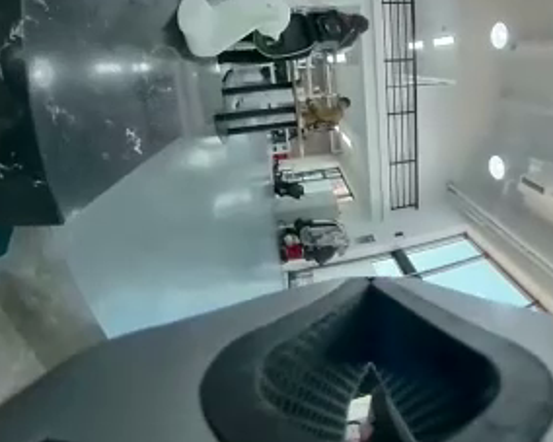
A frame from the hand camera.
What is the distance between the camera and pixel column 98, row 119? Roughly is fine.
0.2 metres
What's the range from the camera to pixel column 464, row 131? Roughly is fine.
6.4 metres
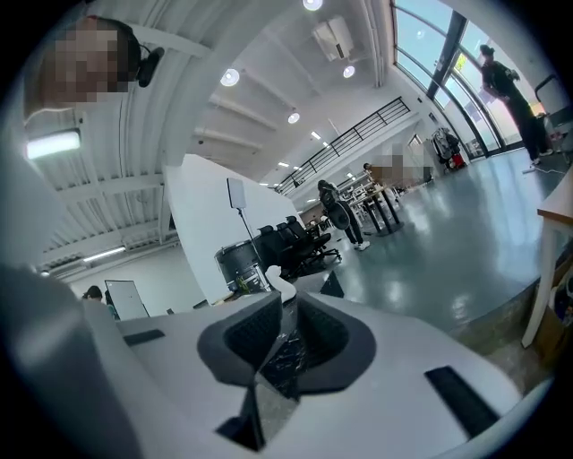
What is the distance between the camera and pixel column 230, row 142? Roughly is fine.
5.8 metres
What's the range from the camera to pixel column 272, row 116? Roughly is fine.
5.5 metres
